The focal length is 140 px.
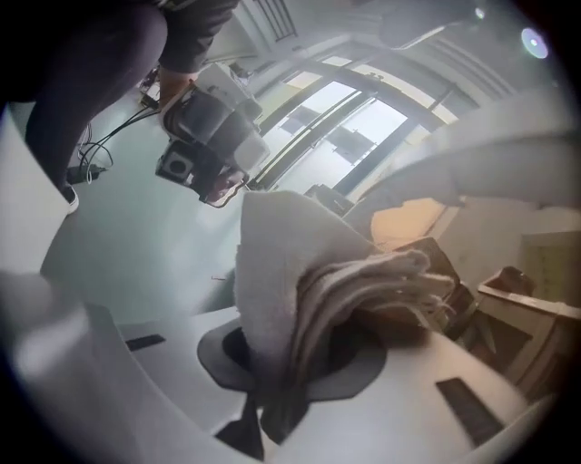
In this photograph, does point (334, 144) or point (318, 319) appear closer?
point (318, 319)

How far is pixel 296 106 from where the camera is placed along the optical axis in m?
1.696

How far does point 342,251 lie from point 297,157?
1821mm

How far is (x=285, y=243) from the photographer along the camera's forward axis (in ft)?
0.230

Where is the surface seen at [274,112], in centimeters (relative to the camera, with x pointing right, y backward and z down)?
(-29.4, -179.2, -191.0)

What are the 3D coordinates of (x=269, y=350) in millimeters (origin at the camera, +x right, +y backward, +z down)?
(-13, -60, 64)

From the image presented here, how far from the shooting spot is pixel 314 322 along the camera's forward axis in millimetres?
65

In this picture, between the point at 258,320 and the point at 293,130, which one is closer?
the point at 258,320

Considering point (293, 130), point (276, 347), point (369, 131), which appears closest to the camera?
point (276, 347)

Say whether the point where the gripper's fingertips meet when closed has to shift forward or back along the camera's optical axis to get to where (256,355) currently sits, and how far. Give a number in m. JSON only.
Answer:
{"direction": "back", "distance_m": 0.047}

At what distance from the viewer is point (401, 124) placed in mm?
1266

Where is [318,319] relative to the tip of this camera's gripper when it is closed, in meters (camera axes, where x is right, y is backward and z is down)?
(0.020, 0.041, -0.006)

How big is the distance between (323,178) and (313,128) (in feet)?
2.515

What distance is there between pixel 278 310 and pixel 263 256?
0.028 meters

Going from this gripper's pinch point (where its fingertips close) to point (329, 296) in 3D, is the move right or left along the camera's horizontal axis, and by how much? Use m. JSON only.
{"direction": "right", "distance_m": 0.026}

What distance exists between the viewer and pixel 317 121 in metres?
1.578

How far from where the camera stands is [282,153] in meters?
1.682

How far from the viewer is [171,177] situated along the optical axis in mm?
122

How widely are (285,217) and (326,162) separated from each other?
1.733 m

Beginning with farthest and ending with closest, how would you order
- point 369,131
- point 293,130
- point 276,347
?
1. point 293,130
2. point 369,131
3. point 276,347

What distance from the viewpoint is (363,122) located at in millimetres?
1419

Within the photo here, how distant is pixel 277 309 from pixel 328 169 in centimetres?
171.7

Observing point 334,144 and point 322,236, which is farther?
point 334,144

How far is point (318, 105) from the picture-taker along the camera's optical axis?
1.599 m

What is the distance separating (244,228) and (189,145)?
123mm

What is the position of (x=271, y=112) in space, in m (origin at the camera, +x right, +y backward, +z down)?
(-0.340, -1.803, -1.925)

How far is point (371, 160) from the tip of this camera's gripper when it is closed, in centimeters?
180.7
